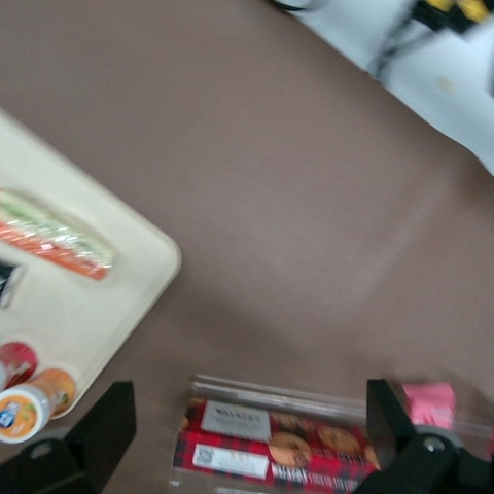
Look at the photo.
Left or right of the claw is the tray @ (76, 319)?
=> Looks like left.
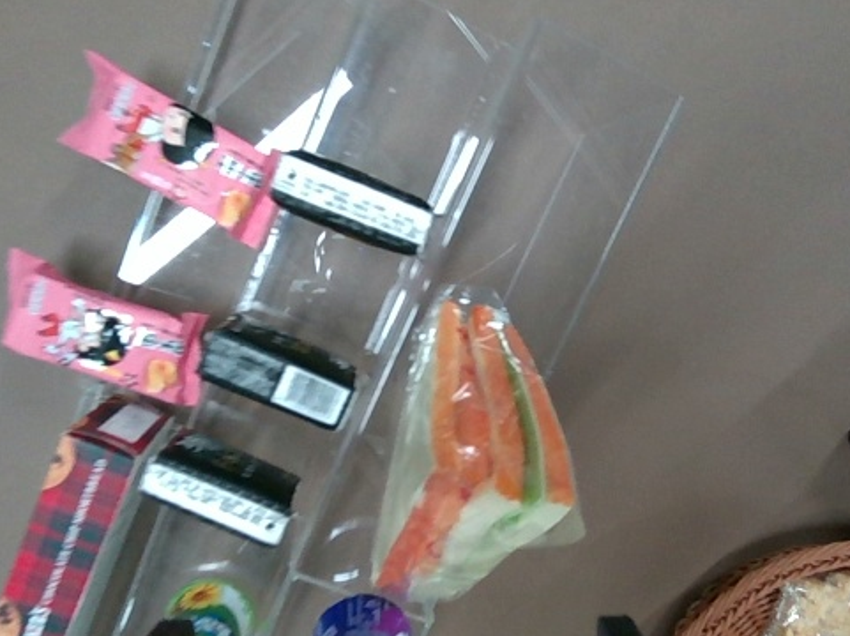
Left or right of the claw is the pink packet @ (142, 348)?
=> Looks like left.
